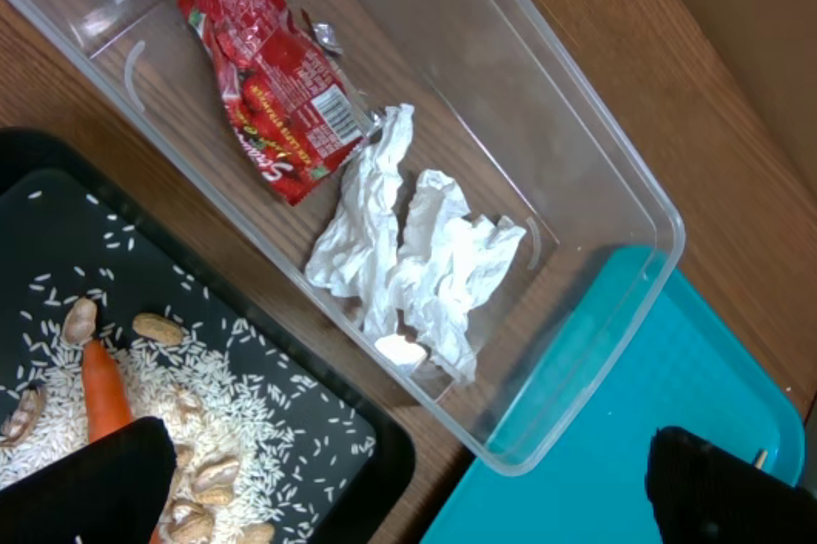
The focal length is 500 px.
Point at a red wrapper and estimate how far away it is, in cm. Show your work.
Position in the image: (289, 105)
Opposite edges: (225, 105), (324, 55)
Apparent span = √((324 − 225)² + (105 − 55)²) = 111 px
Physical span ≈ 6.2 cm
Depth = focal length × physical span / apparent span = 500 × 6.2 / 111 = 27.9 cm
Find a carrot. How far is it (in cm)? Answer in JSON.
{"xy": [110, 415], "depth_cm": 24.3}
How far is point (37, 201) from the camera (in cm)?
25.3
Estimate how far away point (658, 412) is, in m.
0.415
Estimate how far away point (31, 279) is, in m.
0.251
